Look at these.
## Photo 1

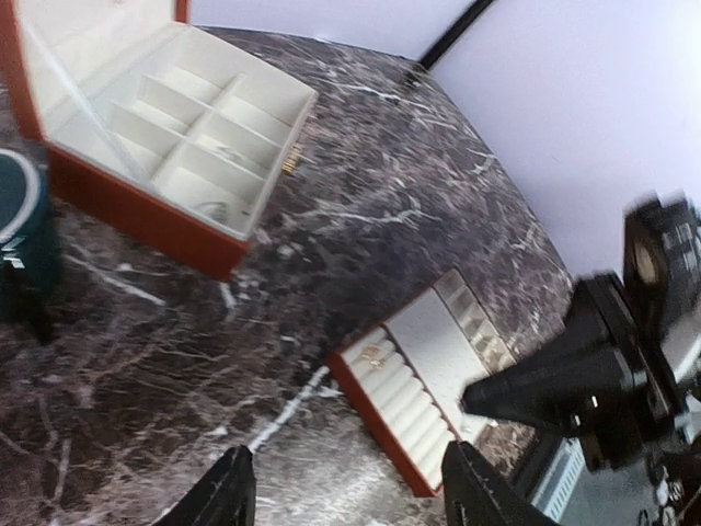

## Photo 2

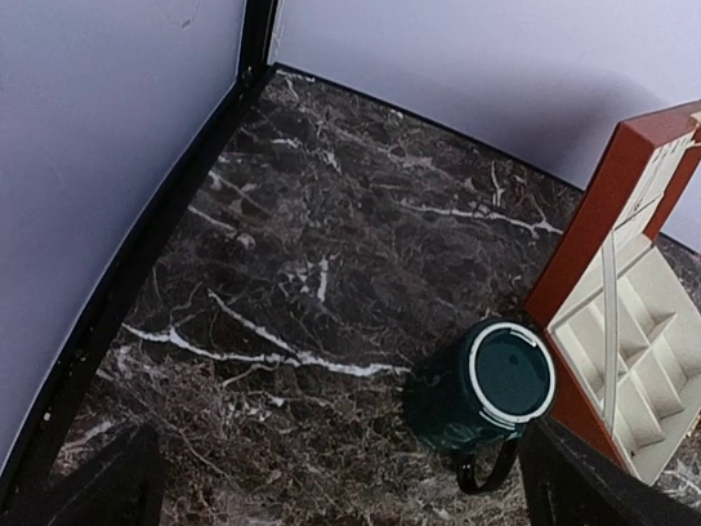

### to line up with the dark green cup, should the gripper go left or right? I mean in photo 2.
Right.

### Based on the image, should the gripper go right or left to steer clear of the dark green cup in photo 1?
Right.

